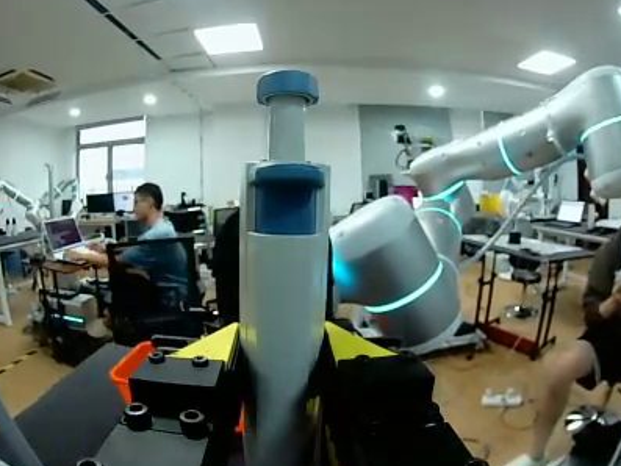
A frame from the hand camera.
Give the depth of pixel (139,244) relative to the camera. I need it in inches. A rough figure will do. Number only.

53

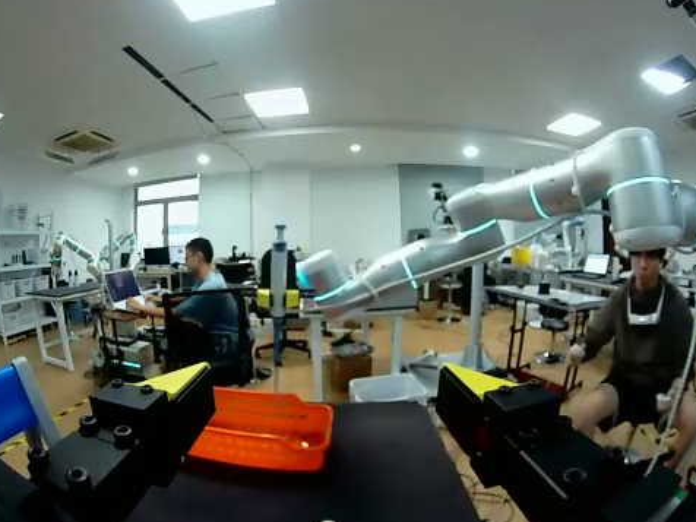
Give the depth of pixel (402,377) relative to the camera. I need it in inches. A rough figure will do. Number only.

73

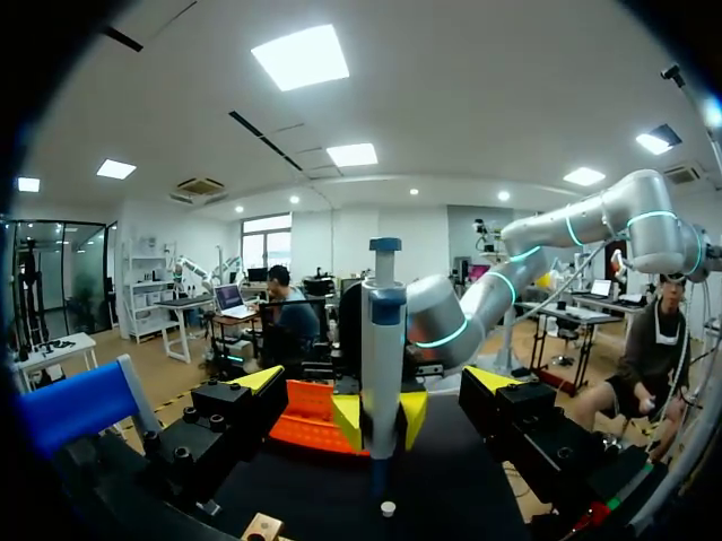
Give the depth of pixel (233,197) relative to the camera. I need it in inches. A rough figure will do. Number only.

157

